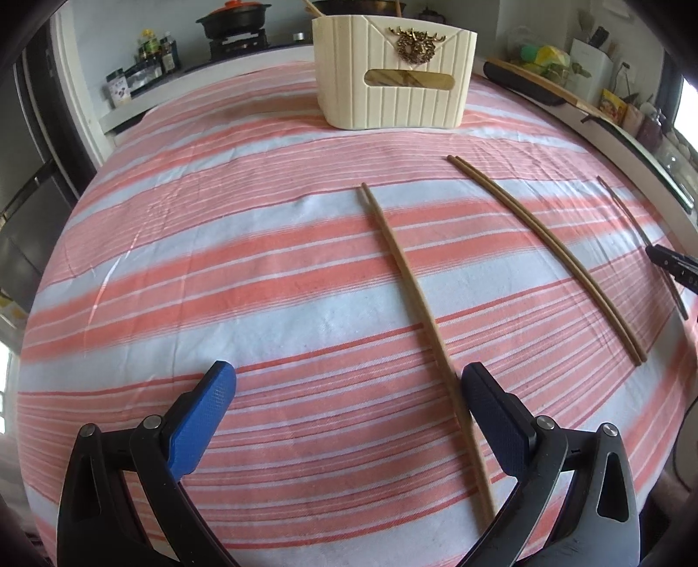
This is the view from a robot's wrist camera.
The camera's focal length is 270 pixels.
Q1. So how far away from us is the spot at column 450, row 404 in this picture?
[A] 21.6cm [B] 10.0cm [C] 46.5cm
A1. [B] 10.0cm

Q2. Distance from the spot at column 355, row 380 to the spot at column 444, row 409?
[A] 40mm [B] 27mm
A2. [A] 40mm

